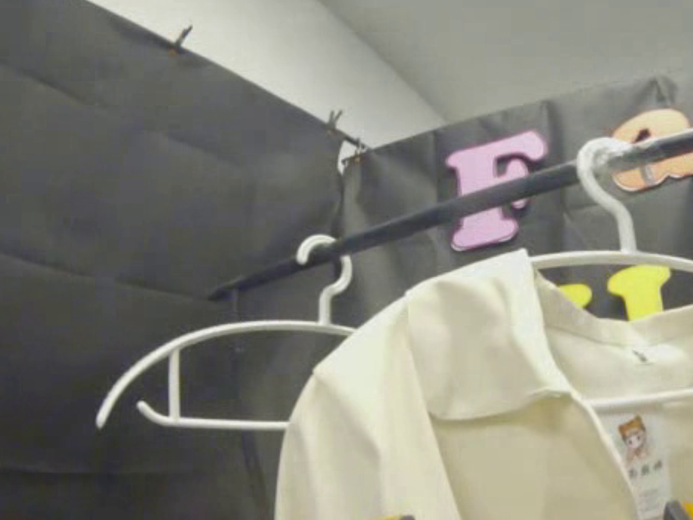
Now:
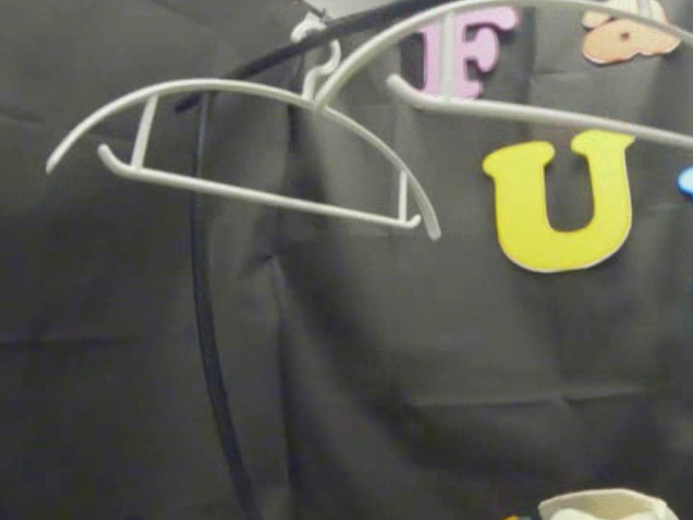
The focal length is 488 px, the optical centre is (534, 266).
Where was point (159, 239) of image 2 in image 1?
[215, 385]
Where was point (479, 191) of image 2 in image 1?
hidden
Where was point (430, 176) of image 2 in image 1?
hidden
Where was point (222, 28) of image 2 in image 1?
[257, 169]
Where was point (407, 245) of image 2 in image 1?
hidden
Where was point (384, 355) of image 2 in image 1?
hidden
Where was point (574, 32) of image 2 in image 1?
hidden
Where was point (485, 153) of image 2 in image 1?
hidden
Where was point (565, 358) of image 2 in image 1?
hidden
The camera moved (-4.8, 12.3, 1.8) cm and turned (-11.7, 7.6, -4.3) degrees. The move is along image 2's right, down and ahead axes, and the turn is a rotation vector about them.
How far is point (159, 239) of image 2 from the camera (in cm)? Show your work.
Match in image 1: (215, 385)
Lens distortion: too large to triangulate
Depth ≈ 75.4 cm
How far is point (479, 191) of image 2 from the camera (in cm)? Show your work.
Match in image 1: hidden, so can't triangulate
Depth ≈ 102.2 cm
